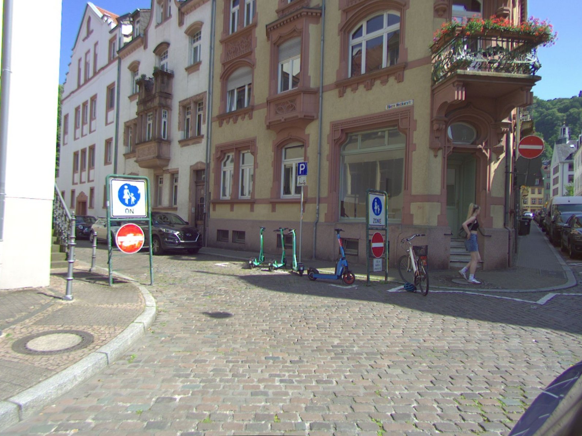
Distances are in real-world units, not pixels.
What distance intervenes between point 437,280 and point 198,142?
12539 mm

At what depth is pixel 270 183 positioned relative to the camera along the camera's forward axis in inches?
554

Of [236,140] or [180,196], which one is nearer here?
[236,140]

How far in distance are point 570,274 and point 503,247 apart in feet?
5.55

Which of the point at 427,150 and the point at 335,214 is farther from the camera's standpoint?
the point at 335,214

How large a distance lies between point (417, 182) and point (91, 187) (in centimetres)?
2503

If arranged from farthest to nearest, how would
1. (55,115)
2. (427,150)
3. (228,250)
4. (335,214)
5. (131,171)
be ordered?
1. (131,171)
2. (228,250)
3. (335,214)
4. (427,150)
5. (55,115)

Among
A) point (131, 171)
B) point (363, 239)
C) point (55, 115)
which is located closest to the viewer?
point (55, 115)

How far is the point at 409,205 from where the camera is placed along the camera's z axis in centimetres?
1047

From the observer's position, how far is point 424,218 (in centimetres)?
1023

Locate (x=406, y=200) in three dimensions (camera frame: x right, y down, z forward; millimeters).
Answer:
(3258, -489, 10491)

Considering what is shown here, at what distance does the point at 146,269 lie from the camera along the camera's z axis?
375 inches

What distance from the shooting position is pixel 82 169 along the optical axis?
95.3 feet

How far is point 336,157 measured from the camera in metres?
12.2

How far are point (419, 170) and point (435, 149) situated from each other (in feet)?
2.22

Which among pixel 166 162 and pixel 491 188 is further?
pixel 166 162

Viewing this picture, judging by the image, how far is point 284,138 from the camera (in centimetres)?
1360

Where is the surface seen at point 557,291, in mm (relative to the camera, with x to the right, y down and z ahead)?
(5676, 1507, 8204)

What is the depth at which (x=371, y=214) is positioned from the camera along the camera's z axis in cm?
853

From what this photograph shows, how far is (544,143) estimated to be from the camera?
10.0 metres

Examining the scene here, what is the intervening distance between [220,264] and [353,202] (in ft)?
17.7

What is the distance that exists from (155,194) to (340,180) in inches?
483

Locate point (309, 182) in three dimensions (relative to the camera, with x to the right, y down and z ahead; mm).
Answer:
(614, -1185, 12792)
